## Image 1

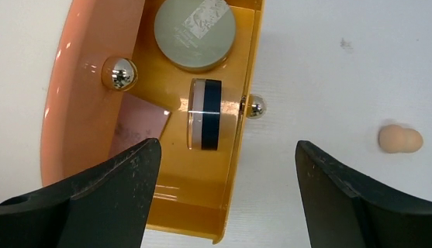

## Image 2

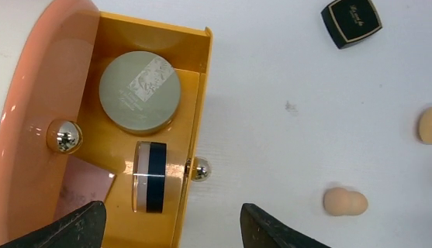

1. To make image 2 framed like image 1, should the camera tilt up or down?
down
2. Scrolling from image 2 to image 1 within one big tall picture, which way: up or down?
down
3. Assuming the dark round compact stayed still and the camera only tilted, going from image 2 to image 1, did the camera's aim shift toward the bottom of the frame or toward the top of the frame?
toward the bottom of the frame
